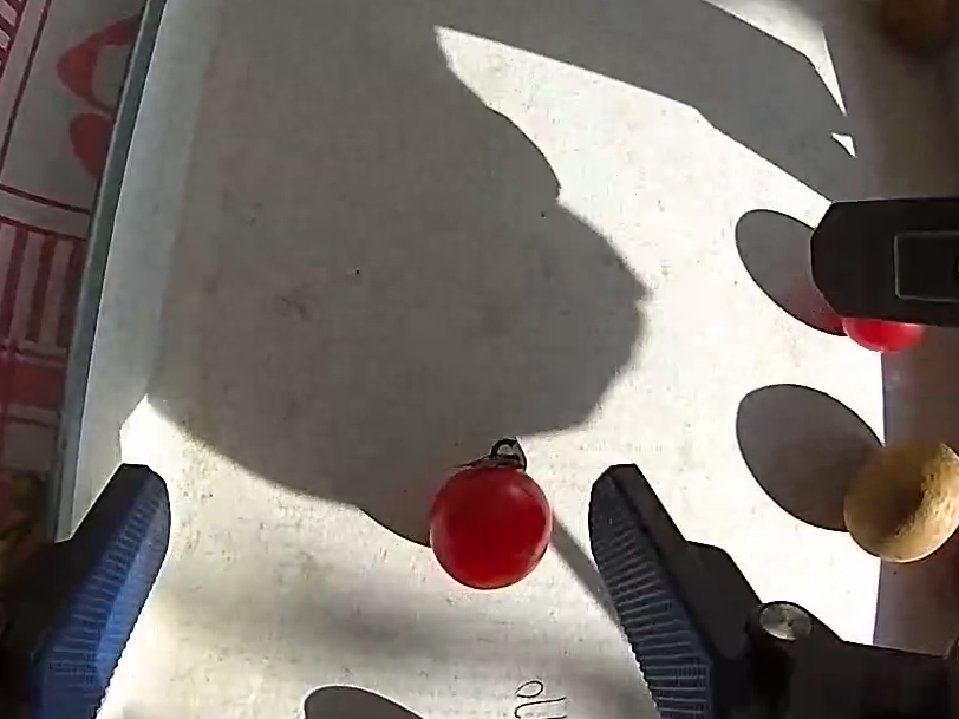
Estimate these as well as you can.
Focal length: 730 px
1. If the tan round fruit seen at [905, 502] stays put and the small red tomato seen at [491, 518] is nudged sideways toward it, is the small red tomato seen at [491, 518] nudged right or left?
right
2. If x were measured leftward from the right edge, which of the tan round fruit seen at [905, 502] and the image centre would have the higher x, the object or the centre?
the centre
